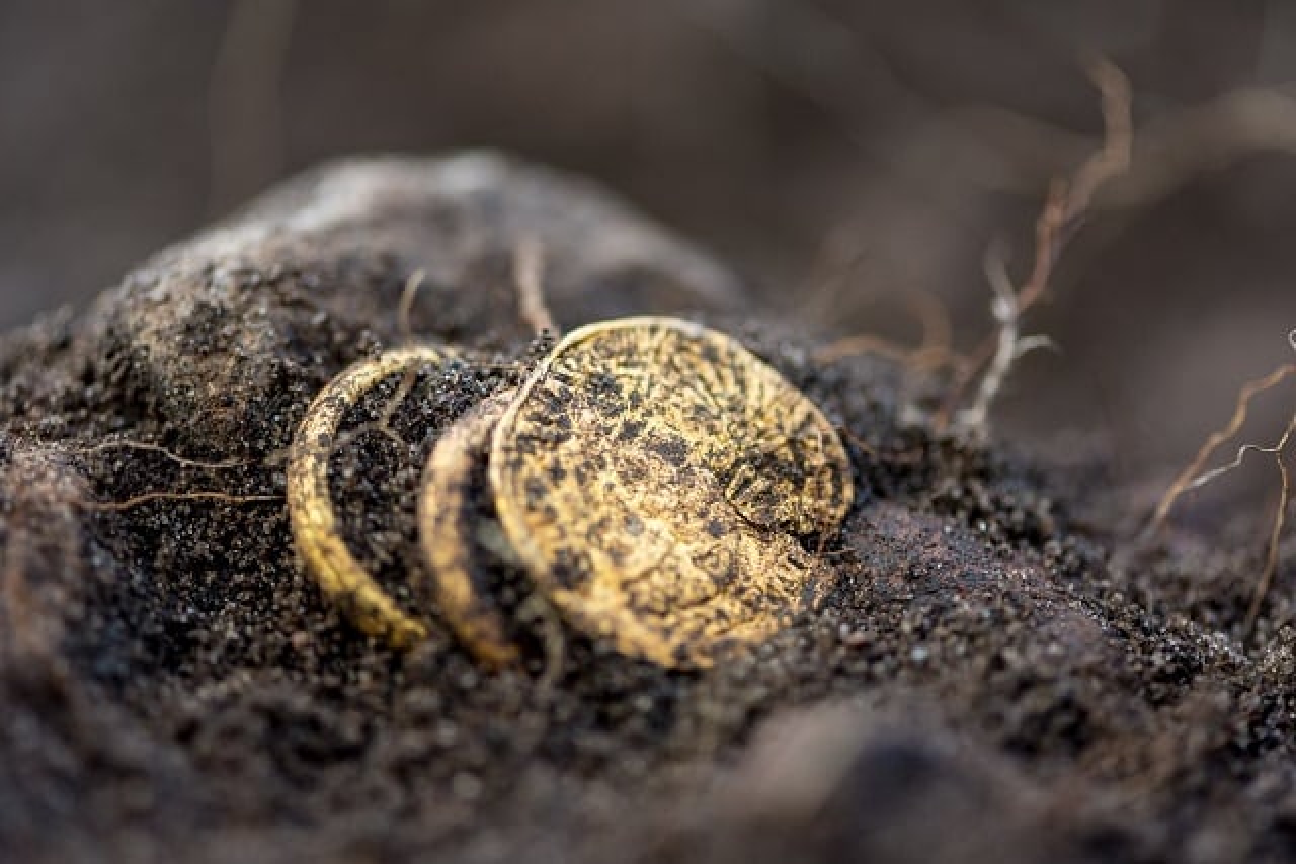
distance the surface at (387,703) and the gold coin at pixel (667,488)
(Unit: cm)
1.8 centimetres
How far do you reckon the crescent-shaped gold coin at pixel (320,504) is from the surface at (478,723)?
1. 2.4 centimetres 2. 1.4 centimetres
2. 1.4 centimetres
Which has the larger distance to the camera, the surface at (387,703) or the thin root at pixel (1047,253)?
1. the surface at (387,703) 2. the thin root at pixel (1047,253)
2. the thin root at pixel (1047,253)
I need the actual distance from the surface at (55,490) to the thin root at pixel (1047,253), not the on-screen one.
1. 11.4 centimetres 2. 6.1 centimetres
2. 6.1 centimetres
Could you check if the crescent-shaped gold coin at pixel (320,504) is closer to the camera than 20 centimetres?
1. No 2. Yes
2. Yes
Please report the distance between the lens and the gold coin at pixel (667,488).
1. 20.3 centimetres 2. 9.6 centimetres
2. 9.6 centimetres
